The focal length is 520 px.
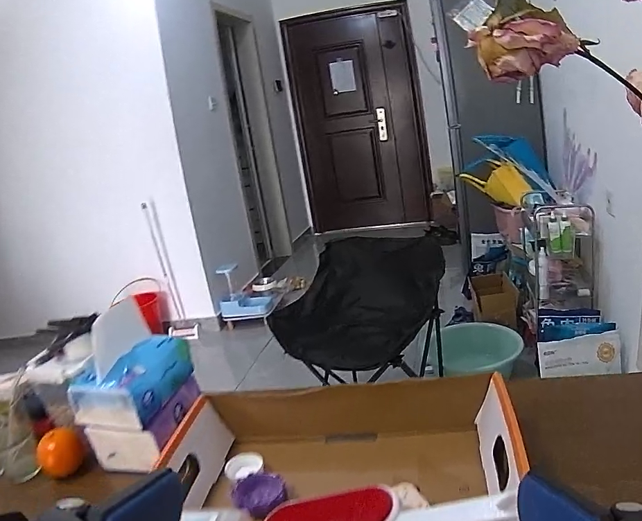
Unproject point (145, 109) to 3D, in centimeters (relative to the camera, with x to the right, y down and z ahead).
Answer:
(-98.5, -87.7, 272.2)

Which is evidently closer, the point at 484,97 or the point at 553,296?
the point at 553,296

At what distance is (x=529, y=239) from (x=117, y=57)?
2.40m

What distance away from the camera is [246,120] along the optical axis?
388.7cm

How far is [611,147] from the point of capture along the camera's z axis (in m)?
1.56

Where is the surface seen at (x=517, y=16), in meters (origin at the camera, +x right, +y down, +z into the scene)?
(0.129, -0.174, 0.310)

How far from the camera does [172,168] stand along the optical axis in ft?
9.18

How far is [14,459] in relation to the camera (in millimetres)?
555

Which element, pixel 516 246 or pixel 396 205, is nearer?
pixel 516 246

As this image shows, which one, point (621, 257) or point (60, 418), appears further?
point (621, 257)

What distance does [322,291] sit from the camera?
185.2cm

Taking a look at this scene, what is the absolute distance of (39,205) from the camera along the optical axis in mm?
3054

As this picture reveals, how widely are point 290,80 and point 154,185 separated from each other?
2316mm

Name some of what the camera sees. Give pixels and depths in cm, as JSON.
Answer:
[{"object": "box", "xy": [351, 413], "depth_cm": 54.0}, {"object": "brush", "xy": [330, 514], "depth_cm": 36.3}]

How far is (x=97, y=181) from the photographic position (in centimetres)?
291.1

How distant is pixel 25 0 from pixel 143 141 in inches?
55.35

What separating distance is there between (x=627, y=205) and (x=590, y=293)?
55.9cm

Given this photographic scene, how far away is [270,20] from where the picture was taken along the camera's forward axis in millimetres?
4454
